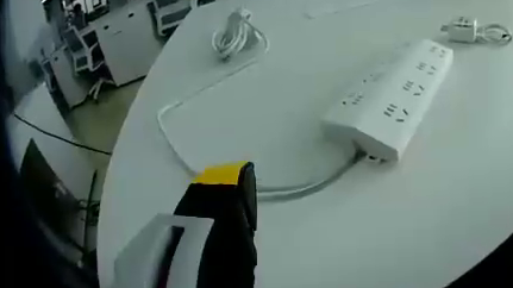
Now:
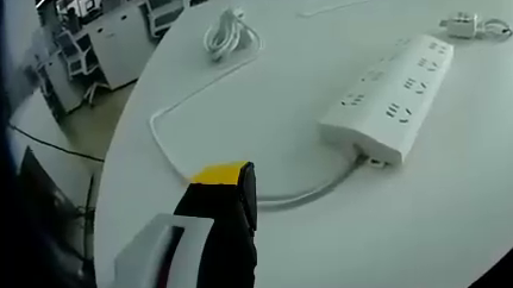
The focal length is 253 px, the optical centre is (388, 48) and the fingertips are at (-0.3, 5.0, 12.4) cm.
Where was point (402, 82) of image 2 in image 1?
[401, 84]
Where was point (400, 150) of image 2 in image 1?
[396, 148]
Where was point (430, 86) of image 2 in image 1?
[428, 88]
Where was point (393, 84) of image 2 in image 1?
[392, 85]
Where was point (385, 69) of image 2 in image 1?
[385, 71]
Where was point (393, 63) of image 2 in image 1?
[393, 66]
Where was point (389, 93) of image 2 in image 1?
[388, 94]
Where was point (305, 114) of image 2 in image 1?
[308, 112]
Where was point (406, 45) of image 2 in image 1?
[406, 49]
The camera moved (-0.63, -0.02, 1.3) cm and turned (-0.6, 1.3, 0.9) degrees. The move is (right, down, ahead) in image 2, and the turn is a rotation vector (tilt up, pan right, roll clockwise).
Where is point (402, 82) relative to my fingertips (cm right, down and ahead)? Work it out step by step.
Same point in image 1: (401, 84)
Lens distortion: small
With the camera's turn undone = (401, 84) rotated by (0.6, -1.3, -0.9) degrees = (396, 81)
Disparity in x = 396 - 402 = -6 px, too small to triangulate
Estimated depth: about 28.1 cm
Right of the camera = (x - centre x) * depth / focal length = (402 - 388) * 28.1 / 253 = 1.6 cm
Down from the camera = (y - centre y) * depth / focal length = (82 - 48) * 28.1 / 253 = 3.8 cm
From the fingertips = (right, down, depth) - fingertips = (1.6, 3.8, 28.1) - (-0.3, 5.0, 12.4) = (1.9, -1.2, 15.7) cm
Would the fingertips close on that exact spot? no
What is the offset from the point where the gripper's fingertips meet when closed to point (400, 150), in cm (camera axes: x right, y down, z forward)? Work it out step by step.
Same point in image 1: (396, 148)
Lens distortion: small
With the camera's turn undone = (396, 148) rotated by (0.6, -1.3, -0.9) degrees = (392, 145)
Disparity in x = 392 - 400 = -8 px, too small to triangulate
Estimated depth: about 20.9 cm
Right of the camera: about 1.1 cm
Down from the camera: about 8.9 cm
From the fingertips = (right, down, depth) - fingertips = (1.1, 8.9, 20.9) - (-0.3, 5.0, 12.4) = (1.4, 3.9, 8.5) cm
Would the fingertips close on that exact spot? no
